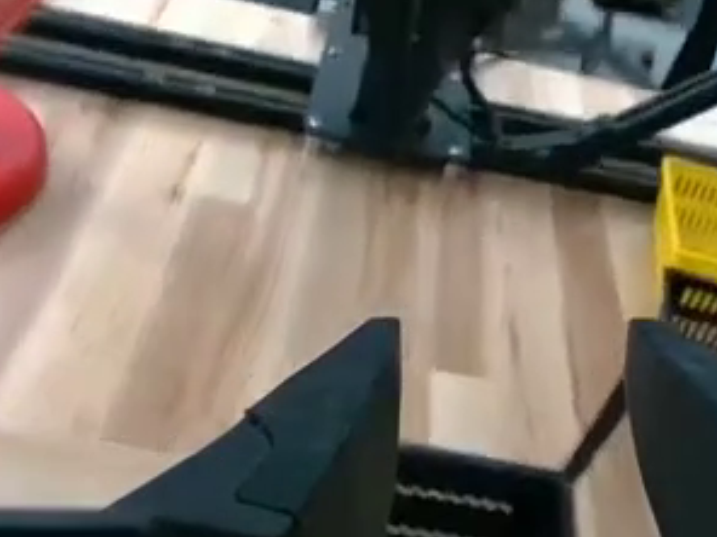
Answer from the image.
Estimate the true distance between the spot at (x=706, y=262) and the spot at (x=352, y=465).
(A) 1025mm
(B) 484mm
B
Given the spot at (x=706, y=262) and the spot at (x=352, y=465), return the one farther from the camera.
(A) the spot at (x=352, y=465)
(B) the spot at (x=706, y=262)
B
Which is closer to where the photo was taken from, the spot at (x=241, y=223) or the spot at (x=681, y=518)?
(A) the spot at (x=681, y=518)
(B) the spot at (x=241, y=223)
A
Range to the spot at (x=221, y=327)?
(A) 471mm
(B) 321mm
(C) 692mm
A
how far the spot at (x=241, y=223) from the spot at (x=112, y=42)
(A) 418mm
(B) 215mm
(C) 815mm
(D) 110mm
B
